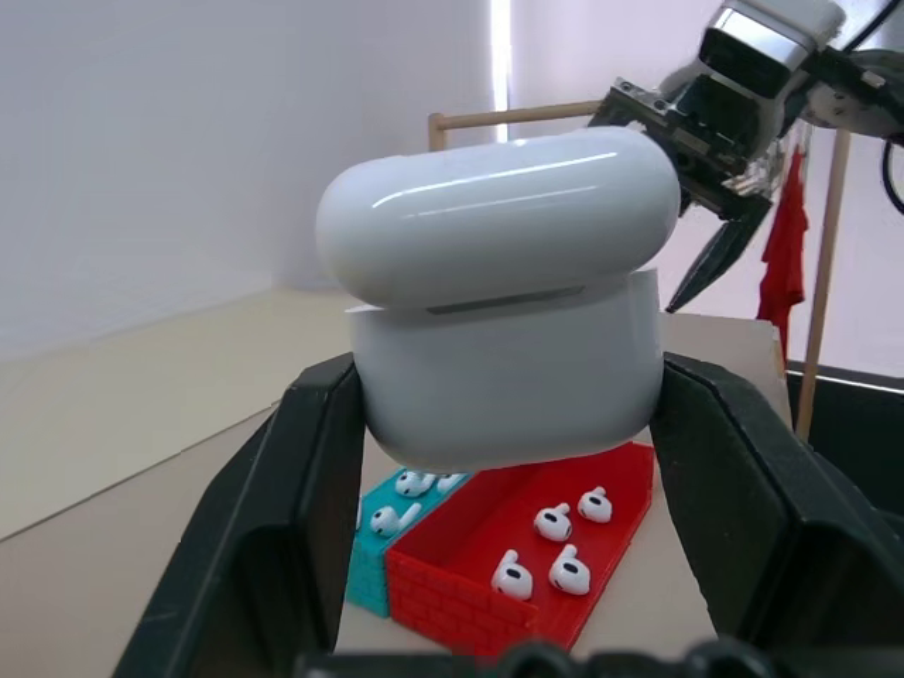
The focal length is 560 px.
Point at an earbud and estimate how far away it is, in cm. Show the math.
Location: (513, 579)
Opposite edges: (498, 567), (531, 582)
Apparent size = √((531 - 498)² + (582 - 567)²) = 36 px
Actual size ≈ 1.5 cm
Distance = focal length · actual size / apparent size = 560 · 1.5 / 36 = 23.3 cm
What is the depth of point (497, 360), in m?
0.085
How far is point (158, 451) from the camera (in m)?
0.394
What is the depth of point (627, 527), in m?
0.282
